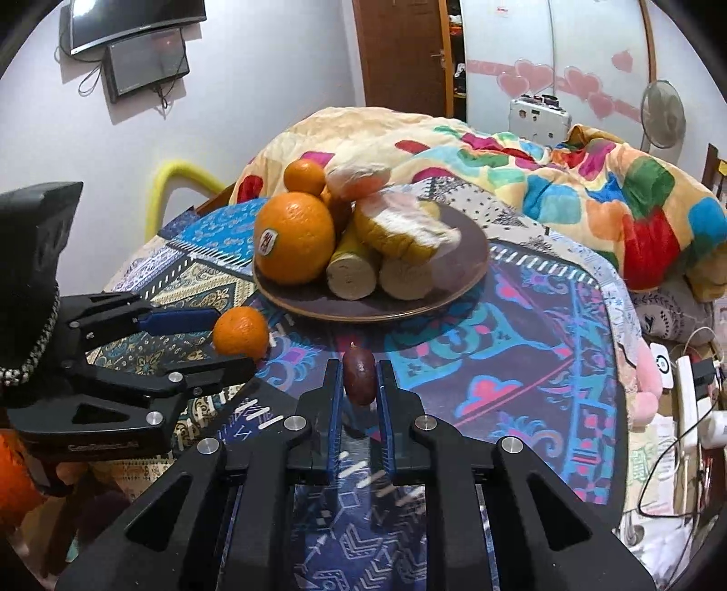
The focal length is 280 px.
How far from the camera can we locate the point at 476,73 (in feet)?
4.190

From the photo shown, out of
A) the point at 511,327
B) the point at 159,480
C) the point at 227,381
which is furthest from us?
the point at 511,327

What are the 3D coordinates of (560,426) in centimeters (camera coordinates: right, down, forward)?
(11.1, 6.7, 11.1)

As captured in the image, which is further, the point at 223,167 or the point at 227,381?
the point at 223,167

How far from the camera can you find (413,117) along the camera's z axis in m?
0.800

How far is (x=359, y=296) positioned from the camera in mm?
188

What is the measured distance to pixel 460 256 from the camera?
207 millimetres

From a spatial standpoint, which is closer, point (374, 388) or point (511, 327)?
point (374, 388)

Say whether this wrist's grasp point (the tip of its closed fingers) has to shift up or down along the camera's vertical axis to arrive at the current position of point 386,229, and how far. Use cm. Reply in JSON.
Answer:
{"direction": "up", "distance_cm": 7.6}

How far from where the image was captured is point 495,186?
1.408 feet

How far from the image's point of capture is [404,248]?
14.6cm

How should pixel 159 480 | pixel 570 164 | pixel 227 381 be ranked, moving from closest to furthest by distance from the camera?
pixel 159 480 → pixel 227 381 → pixel 570 164

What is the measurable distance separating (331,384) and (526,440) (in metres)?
0.105

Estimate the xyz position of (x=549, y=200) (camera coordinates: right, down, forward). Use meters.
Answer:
(0.350, -0.181, 0.394)

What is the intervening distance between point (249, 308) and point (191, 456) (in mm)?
117

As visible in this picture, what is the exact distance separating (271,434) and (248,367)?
0.080 metres

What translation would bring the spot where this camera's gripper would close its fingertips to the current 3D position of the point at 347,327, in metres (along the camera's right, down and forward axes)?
(-0.006, -0.020, 0.052)

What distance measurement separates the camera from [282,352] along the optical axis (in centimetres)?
17.2

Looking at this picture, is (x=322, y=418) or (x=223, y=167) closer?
(x=322, y=418)

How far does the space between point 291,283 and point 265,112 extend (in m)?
1.762

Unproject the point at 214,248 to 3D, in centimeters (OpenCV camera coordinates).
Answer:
(-16.3, -6.1, 29.2)

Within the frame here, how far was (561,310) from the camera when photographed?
16.7 centimetres

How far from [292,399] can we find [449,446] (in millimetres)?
101

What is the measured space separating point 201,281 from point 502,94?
2041 mm

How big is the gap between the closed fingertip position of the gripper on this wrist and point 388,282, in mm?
70

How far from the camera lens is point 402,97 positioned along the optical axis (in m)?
2.070

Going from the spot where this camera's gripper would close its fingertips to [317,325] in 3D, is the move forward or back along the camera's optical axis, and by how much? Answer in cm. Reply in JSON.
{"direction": "forward", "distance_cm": 5.6}
